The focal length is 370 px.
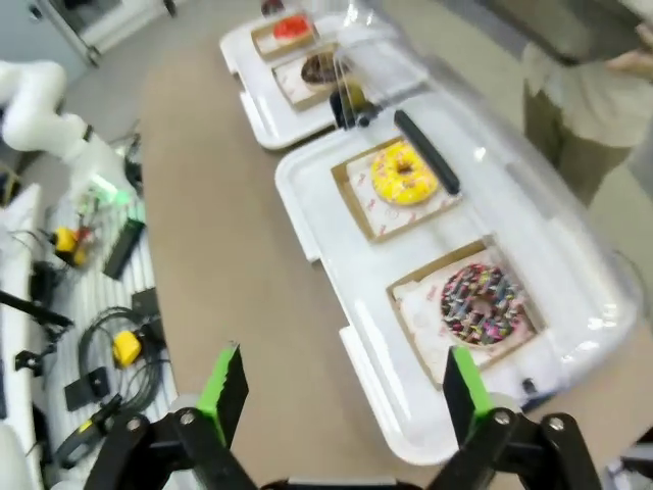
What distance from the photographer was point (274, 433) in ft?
1.344

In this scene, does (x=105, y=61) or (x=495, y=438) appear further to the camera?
(x=105, y=61)

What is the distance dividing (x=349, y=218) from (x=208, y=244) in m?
0.221

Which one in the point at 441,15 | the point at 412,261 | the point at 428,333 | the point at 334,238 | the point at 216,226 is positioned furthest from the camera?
the point at 441,15

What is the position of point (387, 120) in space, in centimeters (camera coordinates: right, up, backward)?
(9.2, 20.3, -53.8)

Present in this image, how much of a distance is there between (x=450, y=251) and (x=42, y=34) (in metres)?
4.388

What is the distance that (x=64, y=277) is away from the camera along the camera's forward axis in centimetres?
80.2

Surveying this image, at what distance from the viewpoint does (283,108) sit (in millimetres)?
622

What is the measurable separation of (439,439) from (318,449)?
138mm

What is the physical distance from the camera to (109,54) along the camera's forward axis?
10.691 ft

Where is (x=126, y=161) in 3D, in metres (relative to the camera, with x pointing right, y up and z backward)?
(-0.542, 0.247, -0.876)

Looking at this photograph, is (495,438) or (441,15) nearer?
(495,438)

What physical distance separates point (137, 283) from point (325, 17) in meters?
0.646

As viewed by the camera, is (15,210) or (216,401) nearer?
(216,401)

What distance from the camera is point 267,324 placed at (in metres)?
0.473

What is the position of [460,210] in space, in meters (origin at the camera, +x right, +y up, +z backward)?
(0.174, 0.056, -0.461)

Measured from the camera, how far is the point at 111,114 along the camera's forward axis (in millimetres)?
2580

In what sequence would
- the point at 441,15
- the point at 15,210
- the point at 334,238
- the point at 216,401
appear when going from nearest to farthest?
the point at 216,401
the point at 334,238
the point at 15,210
the point at 441,15

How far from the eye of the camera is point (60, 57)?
9.278 feet

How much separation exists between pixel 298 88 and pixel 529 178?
0.484 m

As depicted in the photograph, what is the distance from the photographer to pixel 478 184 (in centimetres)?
27.4

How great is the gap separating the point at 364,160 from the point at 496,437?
46.3 centimetres

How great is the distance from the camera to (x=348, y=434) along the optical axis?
15.36 inches
